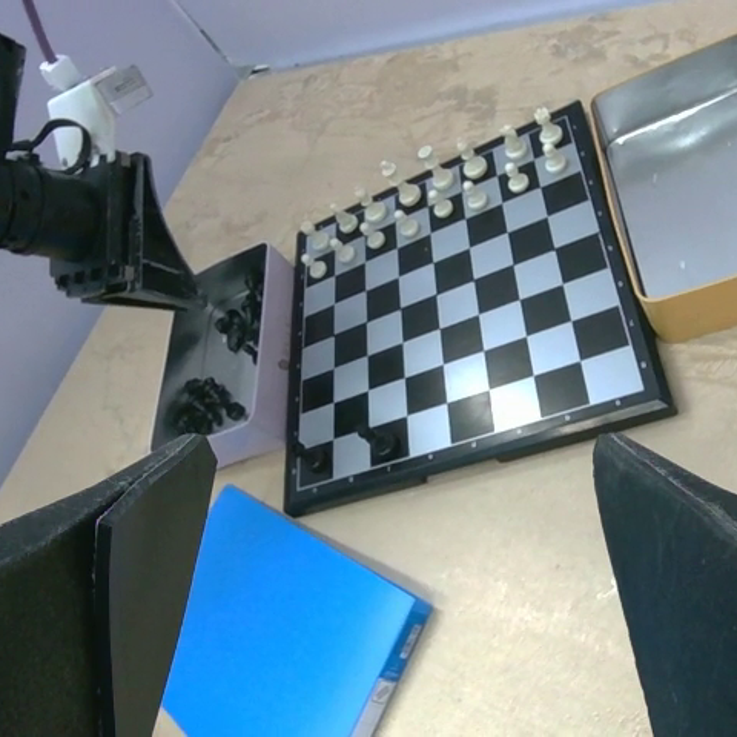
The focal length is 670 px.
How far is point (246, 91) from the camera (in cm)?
87.1
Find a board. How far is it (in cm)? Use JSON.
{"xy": [475, 349], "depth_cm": 46.9}
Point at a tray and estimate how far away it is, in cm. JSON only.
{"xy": [733, 208], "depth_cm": 43.2}
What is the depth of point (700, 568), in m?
0.096
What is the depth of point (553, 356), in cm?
43.4
